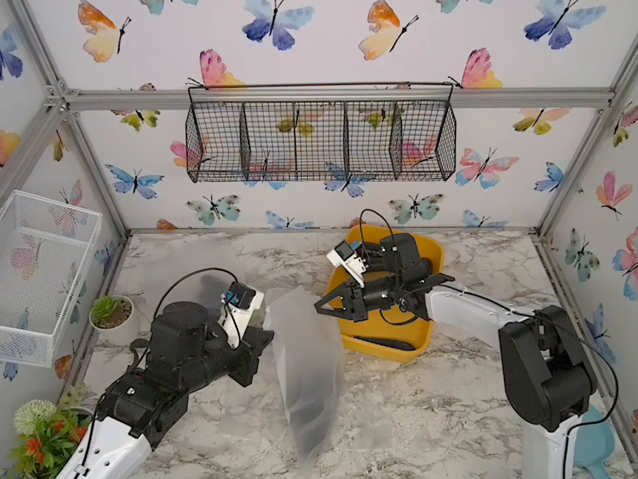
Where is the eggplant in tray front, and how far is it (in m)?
(405, 346), 0.961 m
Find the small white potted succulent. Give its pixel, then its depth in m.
(109, 316), 0.947 m
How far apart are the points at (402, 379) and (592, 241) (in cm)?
59.2
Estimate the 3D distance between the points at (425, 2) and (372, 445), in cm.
84.9
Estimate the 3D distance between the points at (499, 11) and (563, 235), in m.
0.624
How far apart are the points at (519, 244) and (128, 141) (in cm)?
103.8
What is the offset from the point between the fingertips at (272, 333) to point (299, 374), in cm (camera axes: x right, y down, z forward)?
4.3, 7.9, 4.3
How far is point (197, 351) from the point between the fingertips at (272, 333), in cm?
18.5
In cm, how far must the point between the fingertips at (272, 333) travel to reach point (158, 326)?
23.9
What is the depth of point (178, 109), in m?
0.941
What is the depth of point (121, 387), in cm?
52.6
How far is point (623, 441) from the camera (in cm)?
89.1
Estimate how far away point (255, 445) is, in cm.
86.6
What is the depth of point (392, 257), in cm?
79.7
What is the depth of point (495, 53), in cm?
91.0
